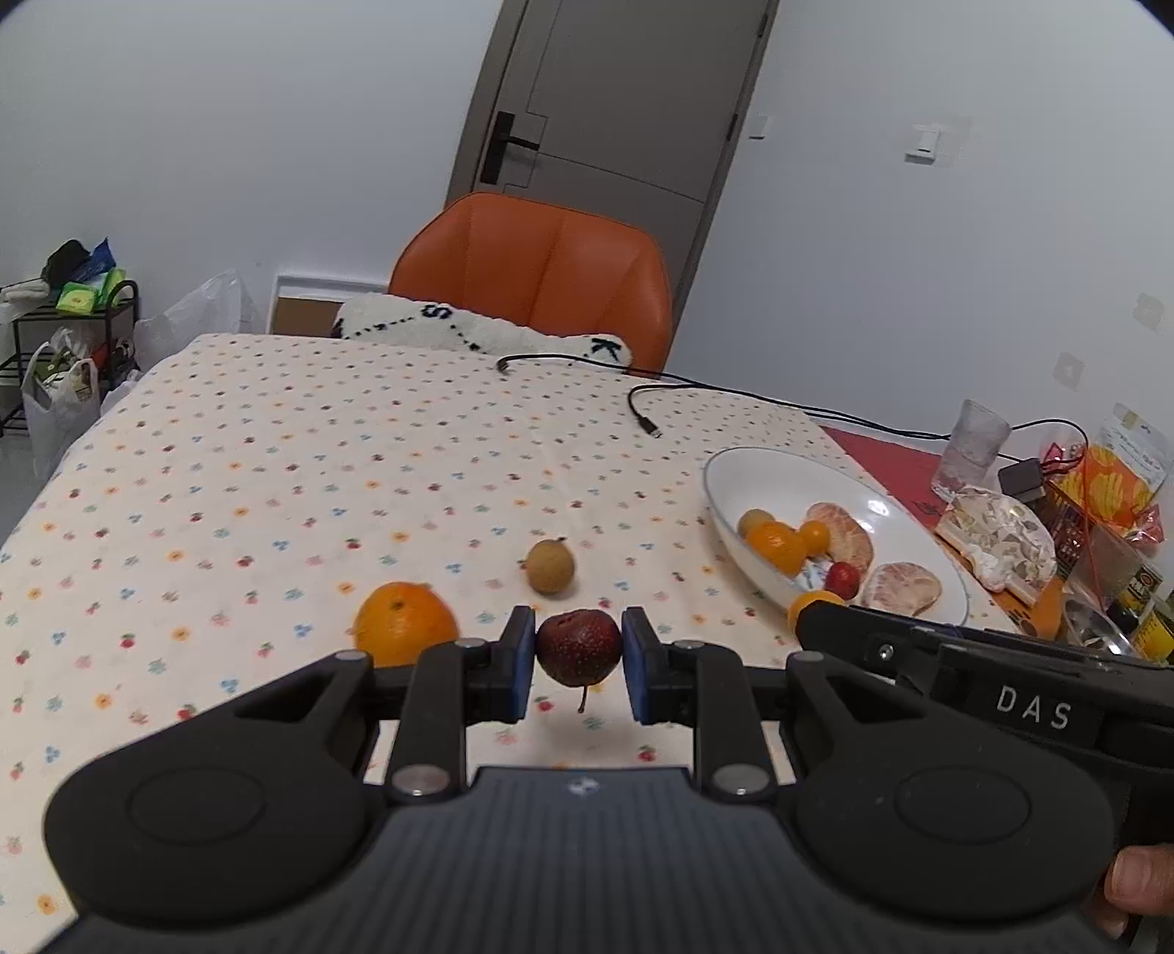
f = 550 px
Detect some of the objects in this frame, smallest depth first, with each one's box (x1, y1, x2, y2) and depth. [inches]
orange fruit: [354, 582, 459, 666], 7.1 in
brown longan fruit: [525, 539, 576, 596], 10.0 in
orange fruit: [746, 521, 806, 577], 11.4 in
peeled pomelo piece: [860, 562, 942, 616], 12.1 in
orange fruit: [798, 520, 830, 558], 13.4 in
peeled pomelo piece: [806, 502, 874, 577], 13.9 in
white bowl: [703, 447, 969, 625], 14.7 in
clear drinking glass: [931, 399, 1011, 502], 21.2 in
orange leather chair: [389, 192, 672, 370], 35.1 in
clear plastic bag: [134, 270, 263, 371], 46.4 in

